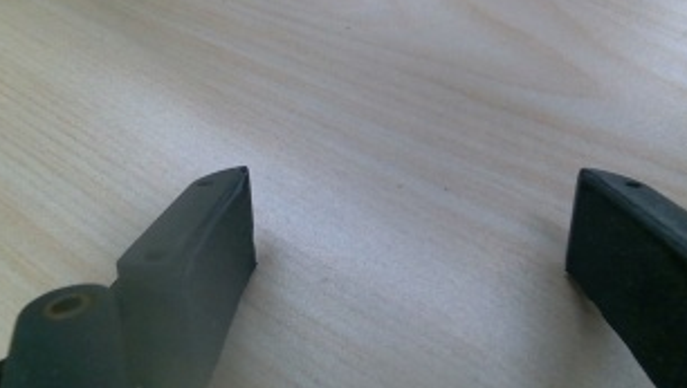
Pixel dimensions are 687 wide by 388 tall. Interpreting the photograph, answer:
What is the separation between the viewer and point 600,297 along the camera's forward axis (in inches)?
3.17

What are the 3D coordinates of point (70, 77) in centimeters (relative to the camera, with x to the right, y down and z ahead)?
(-7.5, -3.2, 13.6)

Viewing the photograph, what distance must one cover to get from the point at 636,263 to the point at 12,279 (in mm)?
122

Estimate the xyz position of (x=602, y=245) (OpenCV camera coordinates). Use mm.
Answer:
(42, 8, 78)

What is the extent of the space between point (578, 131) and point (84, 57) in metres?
0.136

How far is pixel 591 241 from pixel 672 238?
0.017m

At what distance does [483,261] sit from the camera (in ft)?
0.348

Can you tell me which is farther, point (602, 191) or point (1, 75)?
point (1, 75)

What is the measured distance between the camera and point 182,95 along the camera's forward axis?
0.431 feet

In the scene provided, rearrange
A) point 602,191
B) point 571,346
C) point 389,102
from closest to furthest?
point 602,191, point 571,346, point 389,102

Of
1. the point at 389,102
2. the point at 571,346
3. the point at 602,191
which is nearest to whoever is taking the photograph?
the point at 602,191

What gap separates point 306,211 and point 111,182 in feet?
0.158

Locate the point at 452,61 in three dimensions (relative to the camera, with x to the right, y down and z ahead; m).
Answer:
(0.030, -0.037, 0.132)

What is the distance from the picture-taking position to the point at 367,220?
112mm

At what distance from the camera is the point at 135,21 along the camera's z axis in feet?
0.475

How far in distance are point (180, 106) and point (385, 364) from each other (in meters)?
0.083

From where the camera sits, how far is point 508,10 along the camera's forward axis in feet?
0.462

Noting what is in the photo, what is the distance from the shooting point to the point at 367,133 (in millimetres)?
123

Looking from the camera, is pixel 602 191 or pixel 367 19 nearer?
pixel 602 191

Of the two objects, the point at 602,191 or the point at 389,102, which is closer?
the point at 602,191

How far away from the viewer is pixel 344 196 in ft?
0.377

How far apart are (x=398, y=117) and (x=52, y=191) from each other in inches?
3.38

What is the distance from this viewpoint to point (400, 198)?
0.114 metres
